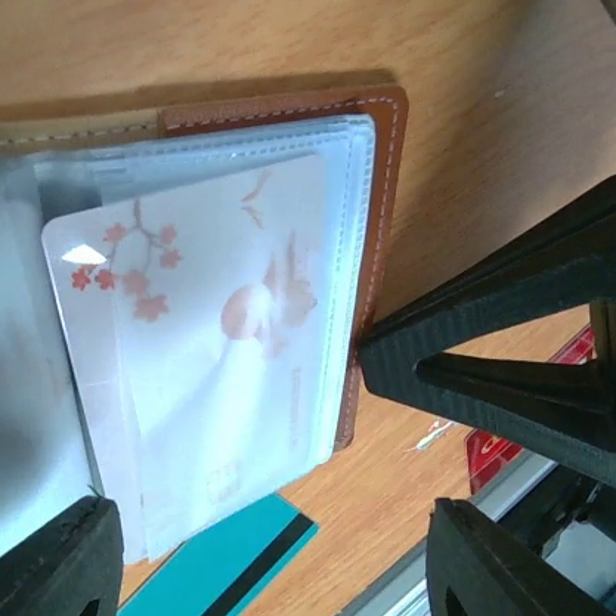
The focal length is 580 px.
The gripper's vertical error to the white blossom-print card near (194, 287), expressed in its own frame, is 3.2 cm up.
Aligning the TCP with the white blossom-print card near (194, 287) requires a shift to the left.
